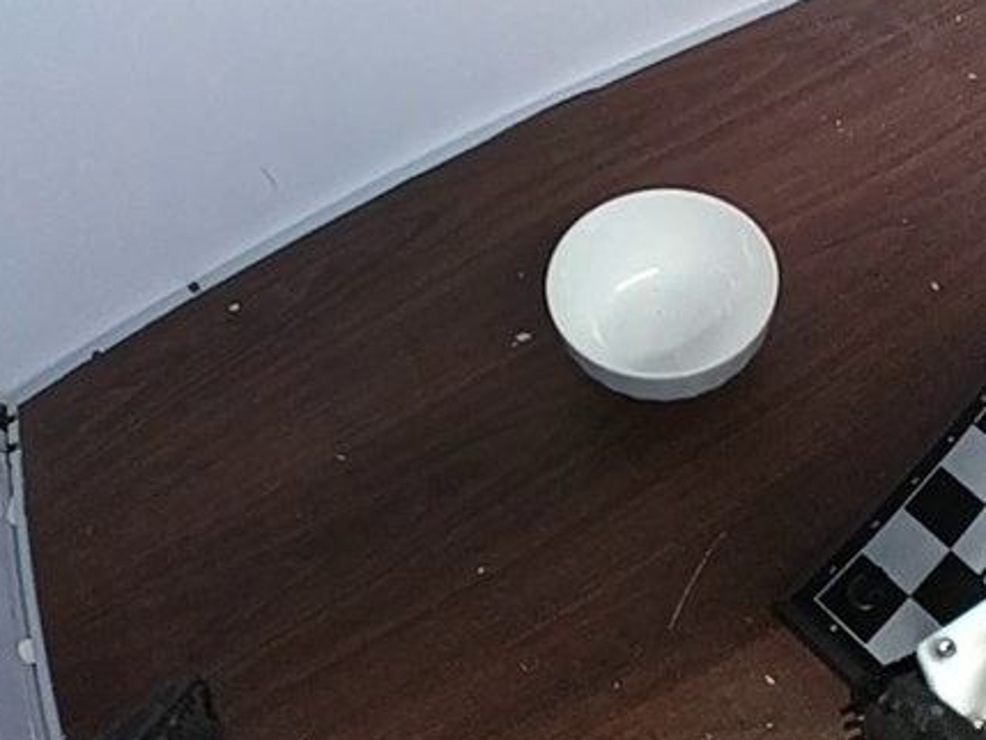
To fit around the white bowl, the fingers should spread 11.6 cm.
Given the white bowl and the small square black-and-white checkered board at column 902, row 580, the farther one from the lens is the white bowl.
The white bowl at column 663, row 281 lies at a distance from the small square black-and-white checkered board at column 902, row 580 of about 20.7 cm.
